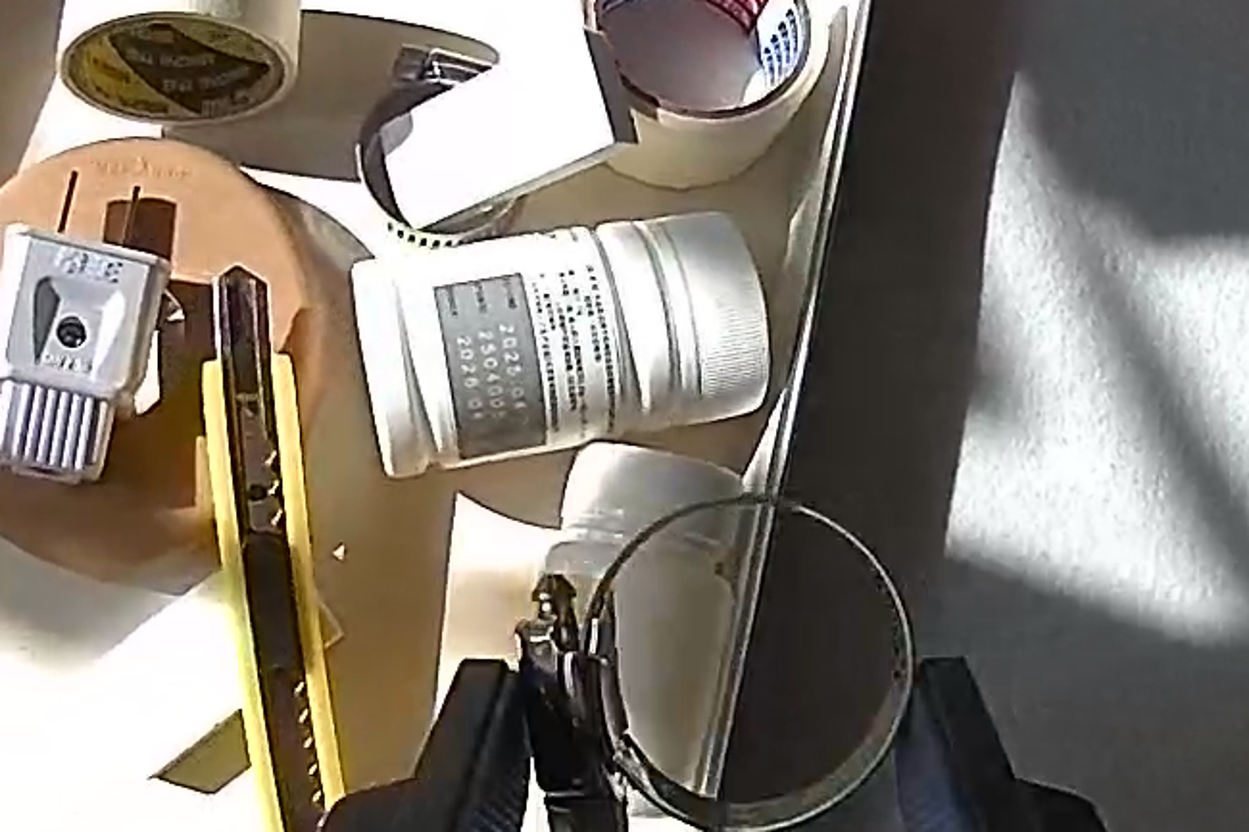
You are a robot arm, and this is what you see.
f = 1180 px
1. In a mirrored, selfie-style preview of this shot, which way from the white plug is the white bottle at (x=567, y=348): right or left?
Left
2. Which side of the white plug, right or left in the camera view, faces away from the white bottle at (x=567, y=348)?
Left
